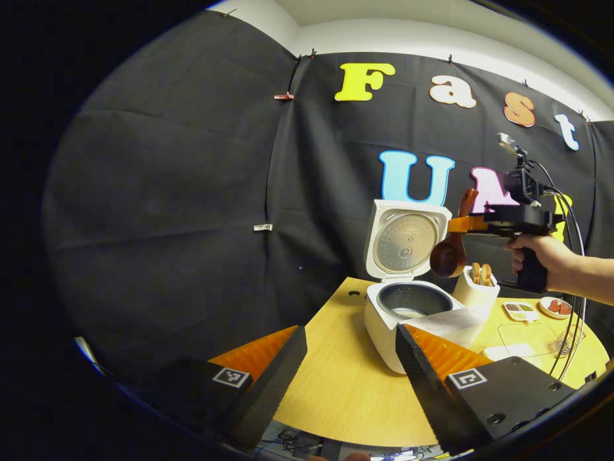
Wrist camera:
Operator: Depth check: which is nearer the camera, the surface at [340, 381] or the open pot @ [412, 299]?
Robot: the surface at [340, 381]
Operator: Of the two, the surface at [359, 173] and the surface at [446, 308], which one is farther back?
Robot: the surface at [359, 173]
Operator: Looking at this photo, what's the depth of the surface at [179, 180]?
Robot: about 575 millimetres
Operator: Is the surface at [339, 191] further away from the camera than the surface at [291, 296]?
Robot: no
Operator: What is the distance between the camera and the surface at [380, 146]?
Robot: about 809 millimetres
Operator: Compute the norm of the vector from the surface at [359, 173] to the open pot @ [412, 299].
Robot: about 622 millimetres
